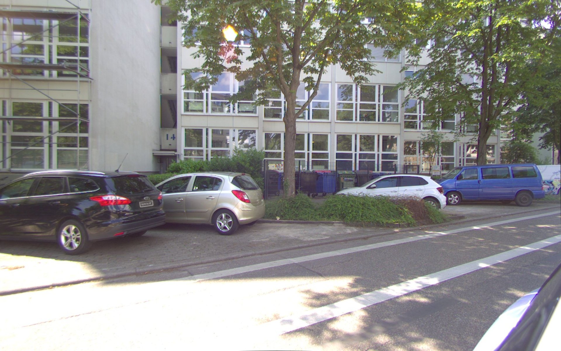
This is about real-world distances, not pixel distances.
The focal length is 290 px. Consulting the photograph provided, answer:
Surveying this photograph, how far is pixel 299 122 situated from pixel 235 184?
15408mm

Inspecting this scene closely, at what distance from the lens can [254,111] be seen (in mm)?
21613

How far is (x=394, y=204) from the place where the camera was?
8.66m

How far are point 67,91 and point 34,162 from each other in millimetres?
3650

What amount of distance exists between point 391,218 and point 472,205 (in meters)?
7.44

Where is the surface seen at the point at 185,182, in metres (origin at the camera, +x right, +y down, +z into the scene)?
(-2.53, 0.28, 8.01)

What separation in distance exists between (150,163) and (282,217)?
12820 millimetres

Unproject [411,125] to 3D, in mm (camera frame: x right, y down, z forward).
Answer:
(13397, -4406, 28798)

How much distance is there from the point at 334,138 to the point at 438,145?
879 cm

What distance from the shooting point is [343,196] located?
9066 millimetres

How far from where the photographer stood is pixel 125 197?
5.41 metres

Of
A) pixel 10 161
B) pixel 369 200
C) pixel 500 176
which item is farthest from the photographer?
pixel 500 176

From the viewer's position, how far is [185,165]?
657 inches

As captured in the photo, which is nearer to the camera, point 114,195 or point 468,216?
point 114,195

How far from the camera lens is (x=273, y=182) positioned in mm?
15887

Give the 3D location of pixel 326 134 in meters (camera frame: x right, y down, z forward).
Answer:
(4.02, -2.93, 23.47)

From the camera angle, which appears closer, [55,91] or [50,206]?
[50,206]

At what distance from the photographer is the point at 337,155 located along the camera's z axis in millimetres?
22043

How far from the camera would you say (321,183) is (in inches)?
631

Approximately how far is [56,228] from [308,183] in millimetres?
11326

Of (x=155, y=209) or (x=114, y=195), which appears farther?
(x=155, y=209)

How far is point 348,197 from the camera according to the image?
9015 millimetres

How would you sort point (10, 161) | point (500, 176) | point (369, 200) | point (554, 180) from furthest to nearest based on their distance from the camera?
point (554, 180)
point (500, 176)
point (10, 161)
point (369, 200)
